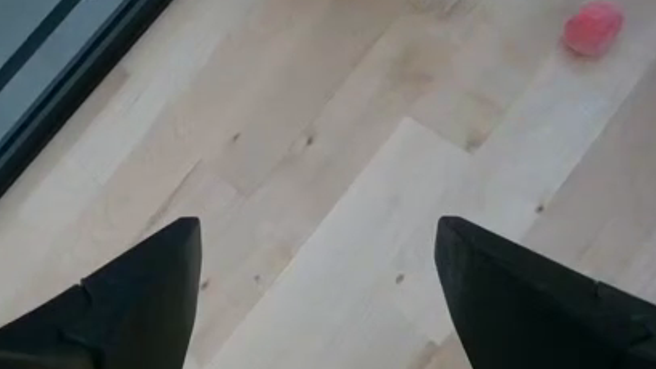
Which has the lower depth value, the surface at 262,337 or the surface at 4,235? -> surface at 262,337
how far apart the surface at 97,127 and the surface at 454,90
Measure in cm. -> 25.5
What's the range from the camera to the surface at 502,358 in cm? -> 8.6
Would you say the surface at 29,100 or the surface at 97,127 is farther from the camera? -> surface at 29,100
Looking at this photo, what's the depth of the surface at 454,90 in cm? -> 32.5
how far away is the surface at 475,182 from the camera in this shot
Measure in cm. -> 30.7
